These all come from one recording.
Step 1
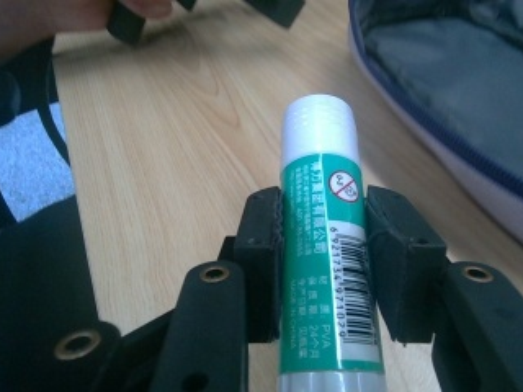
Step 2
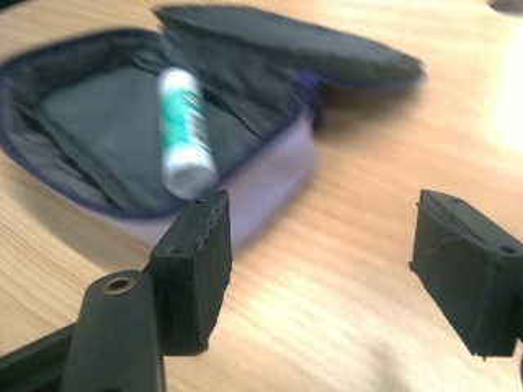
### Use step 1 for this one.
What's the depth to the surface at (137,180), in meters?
0.205 m

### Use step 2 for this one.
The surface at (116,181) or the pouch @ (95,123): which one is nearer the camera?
the surface at (116,181)

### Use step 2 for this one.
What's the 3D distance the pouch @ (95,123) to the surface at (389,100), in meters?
0.200 m

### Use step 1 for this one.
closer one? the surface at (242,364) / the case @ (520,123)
the surface at (242,364)

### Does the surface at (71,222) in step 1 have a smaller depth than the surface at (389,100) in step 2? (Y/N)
N

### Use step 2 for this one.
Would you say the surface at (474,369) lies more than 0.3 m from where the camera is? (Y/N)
N

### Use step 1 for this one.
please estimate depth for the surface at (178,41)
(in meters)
0.305 m

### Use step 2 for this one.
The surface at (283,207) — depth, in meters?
0.189 m

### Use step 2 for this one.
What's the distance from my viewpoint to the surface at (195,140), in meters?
0.192 m

